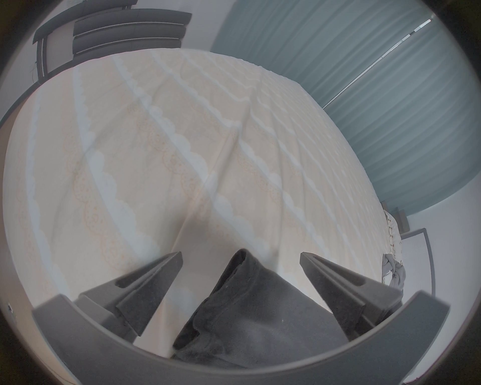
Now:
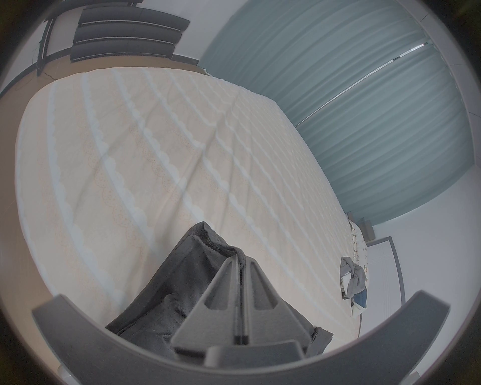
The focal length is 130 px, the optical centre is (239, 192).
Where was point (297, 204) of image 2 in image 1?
[347, 197]
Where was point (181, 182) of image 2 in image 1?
[212, 180]
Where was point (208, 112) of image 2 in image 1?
[234, 88]
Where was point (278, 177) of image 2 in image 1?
[327, 165]
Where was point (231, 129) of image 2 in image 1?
[266, 107]
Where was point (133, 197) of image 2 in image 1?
[132, 215]
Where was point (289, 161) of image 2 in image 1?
[330, 145]
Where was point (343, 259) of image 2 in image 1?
[384, 256]
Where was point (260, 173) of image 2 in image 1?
[310, 160]
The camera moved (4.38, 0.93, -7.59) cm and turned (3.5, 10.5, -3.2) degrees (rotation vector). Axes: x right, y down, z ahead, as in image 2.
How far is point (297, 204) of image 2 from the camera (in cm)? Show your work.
Match in image 1: (347, 197)
Lens distortion: too large to triangulate
Estimated depth ≈ 41.9 cm
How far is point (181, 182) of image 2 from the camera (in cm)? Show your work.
Match in image 1: (212, 180)
Lens distortion: small
With the camera's turn undone = (212, 180) rotated by (-3.5, -10.5, 3.2) degrees = (187, 185)
Disparity in x = 187 − 181 = 6 px, too small to triangulate
Estimated depth ≈ 19.0 cm
